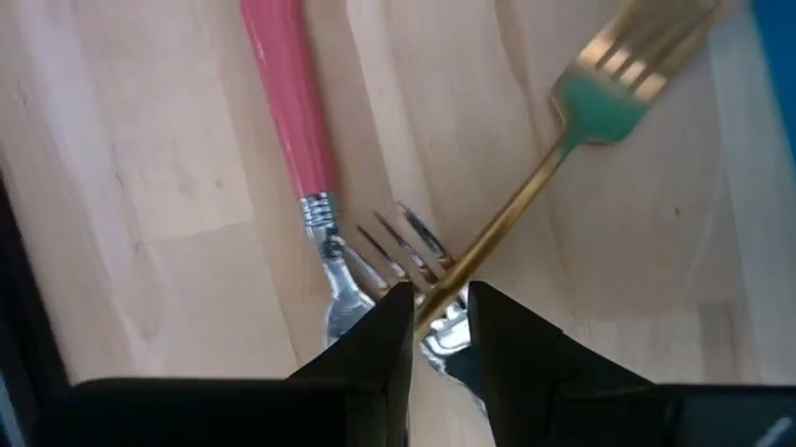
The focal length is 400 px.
> Would a person facing the camera need to reach to their right to get the gold fork at [535, 175]?
Options: yes | no
no
> If the photo were rotated 180 degrees, which side of the gold fork at [535, 175] would the red-handled fork at [292, 113] be on, left or right?
Options: left | right
right
